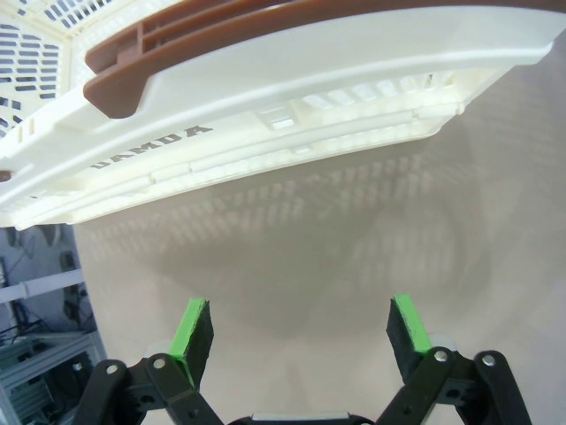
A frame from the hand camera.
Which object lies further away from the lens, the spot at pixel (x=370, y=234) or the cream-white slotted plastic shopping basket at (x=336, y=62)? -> The spot at pixel (x=370, y=234)
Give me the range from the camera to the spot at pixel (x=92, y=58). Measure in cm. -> 6.7 cm
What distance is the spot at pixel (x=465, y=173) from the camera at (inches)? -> 9.3 in
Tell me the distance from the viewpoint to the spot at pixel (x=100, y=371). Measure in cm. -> 8.5 cm
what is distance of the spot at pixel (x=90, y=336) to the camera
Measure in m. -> 1.161 m
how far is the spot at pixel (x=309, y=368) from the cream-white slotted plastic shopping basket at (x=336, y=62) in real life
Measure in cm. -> 25.4 cm
